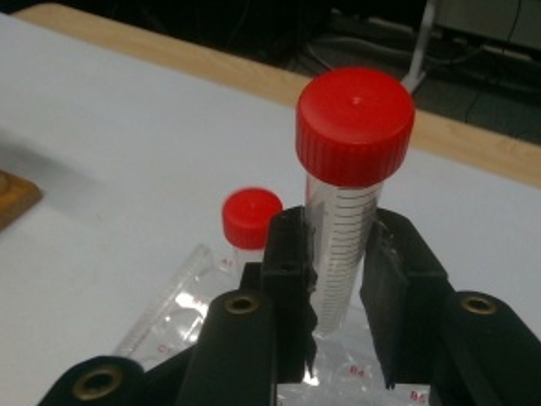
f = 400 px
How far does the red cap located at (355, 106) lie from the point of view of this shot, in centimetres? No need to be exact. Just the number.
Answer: 6
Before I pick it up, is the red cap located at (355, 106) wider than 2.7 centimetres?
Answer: no
